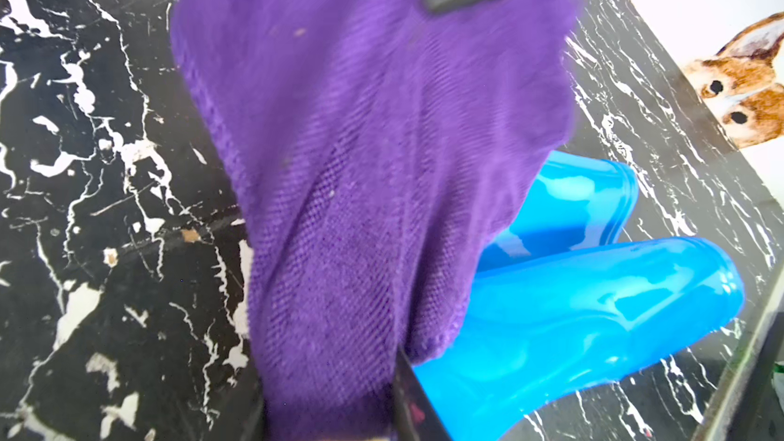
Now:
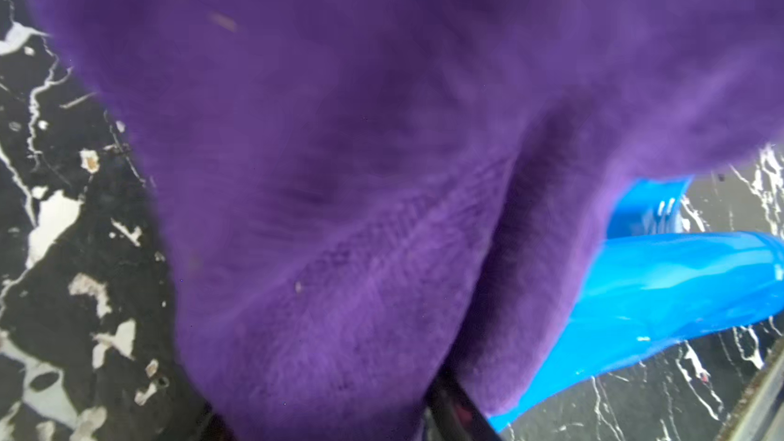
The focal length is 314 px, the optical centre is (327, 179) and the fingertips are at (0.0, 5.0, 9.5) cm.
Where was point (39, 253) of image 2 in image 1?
[65, 336]
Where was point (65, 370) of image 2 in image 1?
out of view
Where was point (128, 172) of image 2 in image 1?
[140, 265]
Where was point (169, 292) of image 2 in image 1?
[169, 366]
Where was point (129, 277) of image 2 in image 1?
[135, 354]
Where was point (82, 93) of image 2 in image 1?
[109, 203]
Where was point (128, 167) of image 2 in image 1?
[140, 260]
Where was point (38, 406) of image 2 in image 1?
out of view
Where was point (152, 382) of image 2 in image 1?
out of view
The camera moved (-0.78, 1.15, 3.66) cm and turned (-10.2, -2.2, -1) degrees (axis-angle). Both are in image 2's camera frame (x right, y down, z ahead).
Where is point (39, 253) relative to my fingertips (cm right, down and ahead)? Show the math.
In image 1: (65, 336)
Lens distortion: small
With the camera's turn undone = (65, 336) rotated by (10.2, 2.2, 1) degrees = (99, 264)
Parallax in x = 99 - 39 = 60 px
Pixels from centre = 99 - 327 = -228 px
Depth = (focal length * move right - pixels from centre * move ahead) / parallax = (314 * (-0.78) - (-228) * 3.66) / 60 = (-244.92 - (-834.48)) / 60 = 589.56 / 60 = 9.8 cm
Right of the camera = (x - centre x) * depth / focal length = (39 - 327) * 9.8 / 314 = -9.0 cm
Down from the camera = (y - centre y) * depth / focal length = (253 - 179) * 9.8 / 314 = 2.3 cm
Offset = (right, down, depth) - fingertips = (-9.0, 2.3, 9.8) - (0.0, 5.0, 9.5) = (-9.0, -2.7, 0.3) cm
Between the fingers? no
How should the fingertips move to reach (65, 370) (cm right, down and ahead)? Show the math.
In image 1: out of view, so can't triangulate
Estimated depth: about 9.8 cm
Right of the camera: about -8.2 cm
Down from the camera: about 5.6 cm
Offset = (right, down, depth) - fingertips = (-8.2, 5.6, 9.8) - (0.0, 5.0, 9.5) = (-8.2, 0.6, 0.3) cm
Between the fingers? no
